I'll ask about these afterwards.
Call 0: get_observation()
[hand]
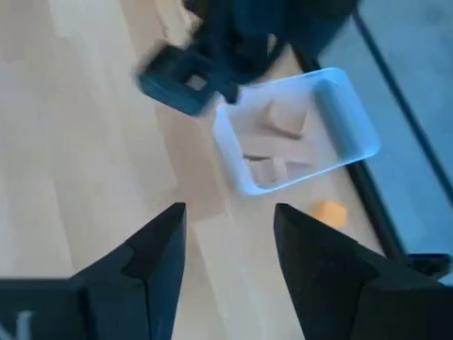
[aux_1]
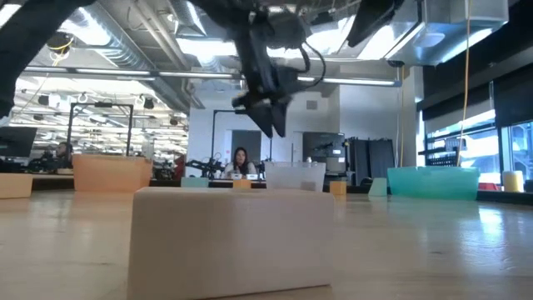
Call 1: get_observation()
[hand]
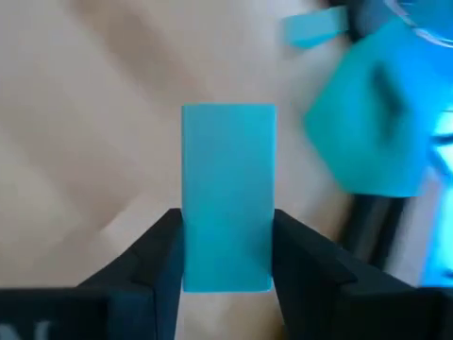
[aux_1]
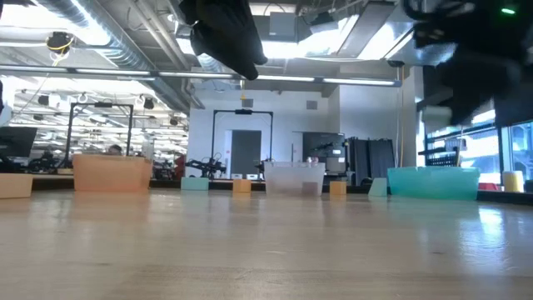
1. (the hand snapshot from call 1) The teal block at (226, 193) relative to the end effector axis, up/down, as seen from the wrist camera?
Should be 1.6 cm up.
